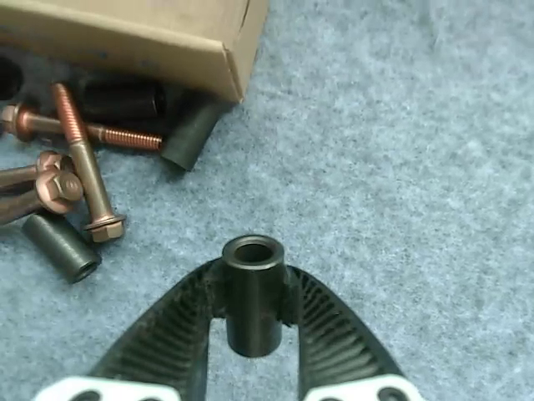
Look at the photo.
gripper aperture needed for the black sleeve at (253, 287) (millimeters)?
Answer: Best guess: 19 millimeters.
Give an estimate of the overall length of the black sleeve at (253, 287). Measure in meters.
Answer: Around 0.039 meters, longest side.
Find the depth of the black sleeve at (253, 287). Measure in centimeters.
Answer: 11.1 centimeters from the camera.
